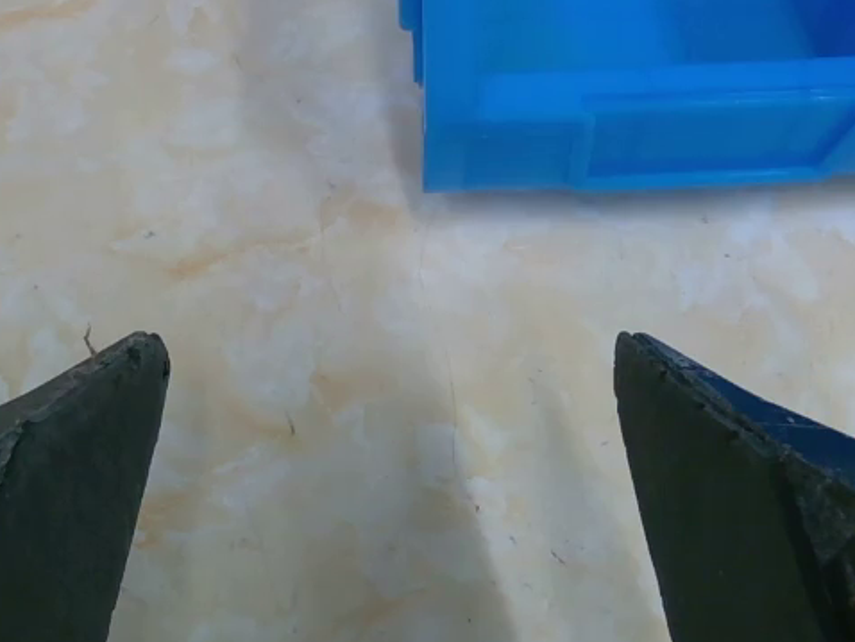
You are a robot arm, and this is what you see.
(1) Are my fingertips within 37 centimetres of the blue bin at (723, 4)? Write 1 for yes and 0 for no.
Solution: 1
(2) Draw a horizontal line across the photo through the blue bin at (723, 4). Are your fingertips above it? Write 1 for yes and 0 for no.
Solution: 0
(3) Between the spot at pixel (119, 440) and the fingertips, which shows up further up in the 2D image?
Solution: the fingertips
